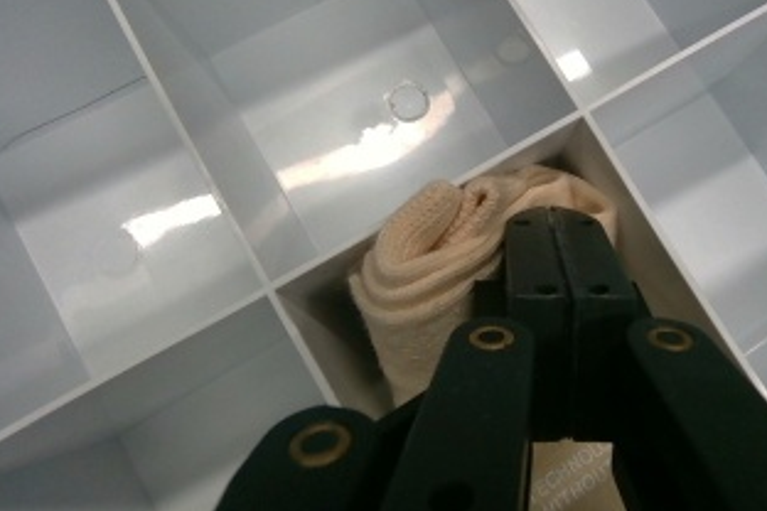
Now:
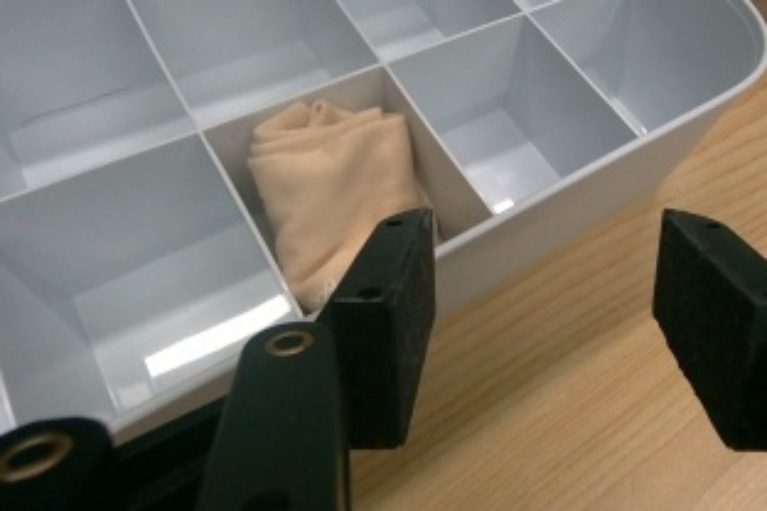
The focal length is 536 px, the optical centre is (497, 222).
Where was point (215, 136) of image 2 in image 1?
[296, 285]
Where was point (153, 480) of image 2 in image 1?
on the gripper
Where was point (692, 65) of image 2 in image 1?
out of view
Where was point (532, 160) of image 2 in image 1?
[755, 189]
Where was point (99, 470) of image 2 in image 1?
on the gripper
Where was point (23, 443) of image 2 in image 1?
on the gripper
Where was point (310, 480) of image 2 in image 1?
on the gripper
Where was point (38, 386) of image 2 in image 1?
out of view
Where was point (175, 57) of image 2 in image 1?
[204, 28]
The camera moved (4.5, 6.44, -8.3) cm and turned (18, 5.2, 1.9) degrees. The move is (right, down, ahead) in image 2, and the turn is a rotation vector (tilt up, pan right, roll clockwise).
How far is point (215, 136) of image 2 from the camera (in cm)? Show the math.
Match in image 1: (296, 285)
Lens distortion: small
Corrected for the turn = (296, 285) rotated by (-18, -5.2, -1.9) degrees = (220, 484)
Disparity in y = 484 − 136 = 348 px
Pixels from centre = 484 − 222 = 262 px
Depth = (focal length × move down − pixels from centre × move ahead) ÷ disparity = (536 × 6.44 − 262 × (-8.3)) ÷ 348 = (3451.84 − (-2174.6)) ÷ 348 = 5626.44 ÷ 348 = 16.2 cm
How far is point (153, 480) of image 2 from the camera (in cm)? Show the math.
Match in image 1: it moves with the camera, so can't triangulate
Depth by eye ≈ 6.2 cm
